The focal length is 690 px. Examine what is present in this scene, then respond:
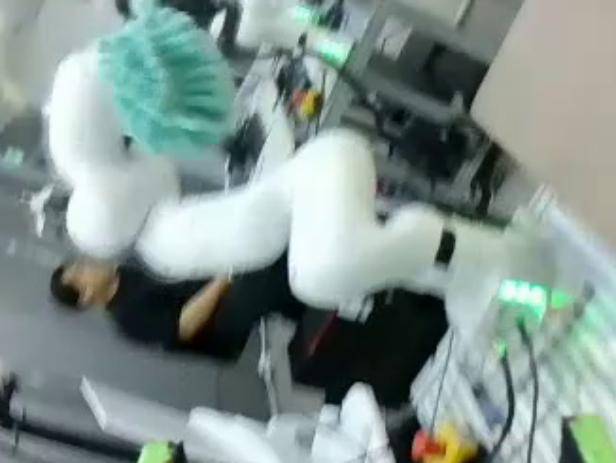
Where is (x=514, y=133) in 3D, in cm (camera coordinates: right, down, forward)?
(32.8, -15.7, 104.9)

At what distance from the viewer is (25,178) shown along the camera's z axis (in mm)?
4422

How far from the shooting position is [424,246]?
1.098 metres

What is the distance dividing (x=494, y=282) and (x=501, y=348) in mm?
112

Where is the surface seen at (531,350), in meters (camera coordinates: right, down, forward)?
(0.361, 0.191, 1.055)

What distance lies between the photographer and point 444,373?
1.300 meters

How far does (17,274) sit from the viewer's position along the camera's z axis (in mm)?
3918

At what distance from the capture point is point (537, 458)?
93.2cm

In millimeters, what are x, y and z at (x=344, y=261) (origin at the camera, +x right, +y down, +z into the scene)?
(57, 47, 1055)

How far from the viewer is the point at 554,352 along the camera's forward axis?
100.4 cm

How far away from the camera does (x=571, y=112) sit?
91.5 cm

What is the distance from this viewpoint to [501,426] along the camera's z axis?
1044 millimetres

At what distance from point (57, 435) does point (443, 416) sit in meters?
0.877

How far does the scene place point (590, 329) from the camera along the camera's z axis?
956 millimetres
